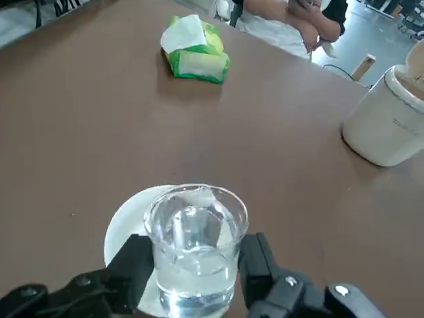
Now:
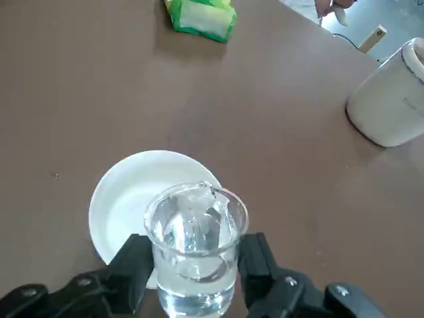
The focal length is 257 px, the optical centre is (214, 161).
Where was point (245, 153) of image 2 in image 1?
[248, 182]
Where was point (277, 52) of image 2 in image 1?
[271, 87]
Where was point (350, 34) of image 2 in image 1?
[342, 63]
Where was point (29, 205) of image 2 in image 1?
[48, 245]
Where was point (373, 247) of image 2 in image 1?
[385, 268]
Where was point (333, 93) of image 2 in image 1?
[328, 120]
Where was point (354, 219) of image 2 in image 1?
[362, 240]
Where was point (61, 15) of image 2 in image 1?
[75, 73]
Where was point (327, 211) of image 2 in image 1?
[334, 233]
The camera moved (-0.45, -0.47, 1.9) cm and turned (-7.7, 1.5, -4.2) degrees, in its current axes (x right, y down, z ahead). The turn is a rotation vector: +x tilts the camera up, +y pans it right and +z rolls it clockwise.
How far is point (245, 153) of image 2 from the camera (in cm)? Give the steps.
Match in image 1: (248, 182)
Lens distortion: small
Corrected for the turn = (248, 182) rotated by (7.7, -1.5, 4.2) degrees = (241, 150)
Parallax in x = 241 - 245 = -4 px, too small to triangulate
Depth ≈ 34.4 cm
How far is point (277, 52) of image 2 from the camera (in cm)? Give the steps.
Match in image 1: (271, 87)
Lens distortion: small
Corrected for the turn = (271, 87) rotated by (7.7, -1.5, 4.2) degrees = (273, 53)
Parallax in x = 273 - 277 = -4 px, too small to triangulate
Depth ≈ 50.3 cm
